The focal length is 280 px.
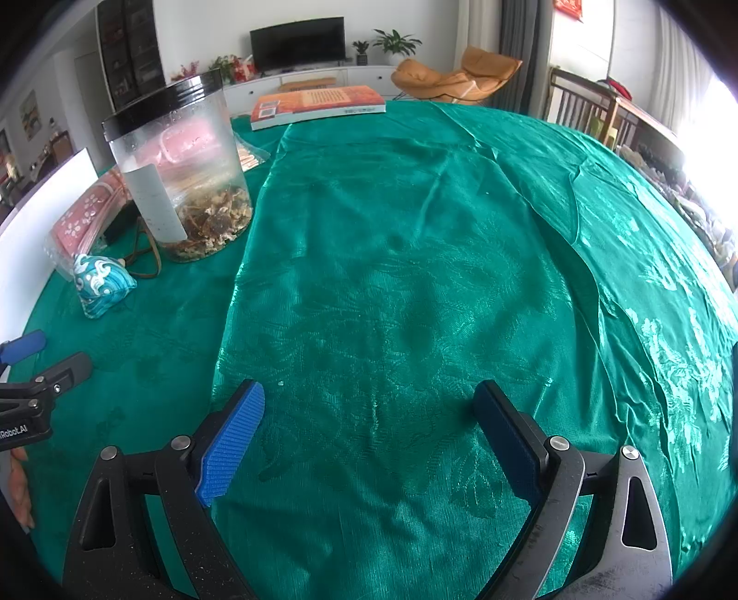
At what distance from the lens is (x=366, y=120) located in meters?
0.341

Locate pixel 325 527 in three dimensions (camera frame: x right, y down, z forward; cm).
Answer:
(-1.5, 8.5, 8.4)

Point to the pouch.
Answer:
[104, 286]

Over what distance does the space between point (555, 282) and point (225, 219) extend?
0.729 ft

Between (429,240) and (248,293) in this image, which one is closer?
(248,293)

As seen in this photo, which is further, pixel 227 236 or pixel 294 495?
pixel 227 236

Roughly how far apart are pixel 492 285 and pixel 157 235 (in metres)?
0.219

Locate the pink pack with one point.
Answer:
(88, 217)

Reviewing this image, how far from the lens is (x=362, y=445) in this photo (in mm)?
105

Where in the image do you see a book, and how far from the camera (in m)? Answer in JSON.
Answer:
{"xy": [318, 106], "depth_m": 0.344}

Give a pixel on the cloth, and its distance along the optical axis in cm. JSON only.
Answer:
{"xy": [415, 277], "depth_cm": 15.7}

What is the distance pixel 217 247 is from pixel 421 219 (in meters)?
0.145

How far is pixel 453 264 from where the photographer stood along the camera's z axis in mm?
163

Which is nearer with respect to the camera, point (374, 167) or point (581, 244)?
point (581, 244)

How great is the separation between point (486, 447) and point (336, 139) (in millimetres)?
328

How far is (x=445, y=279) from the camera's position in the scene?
0.156 meters

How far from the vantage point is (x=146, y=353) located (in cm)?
12.9

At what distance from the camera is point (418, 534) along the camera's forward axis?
0.081 metres

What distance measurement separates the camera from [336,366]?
4.98 inches

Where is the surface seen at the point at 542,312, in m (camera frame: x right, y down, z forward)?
(0.100, 0.004, 0.139)

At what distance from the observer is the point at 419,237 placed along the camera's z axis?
0.178 metres
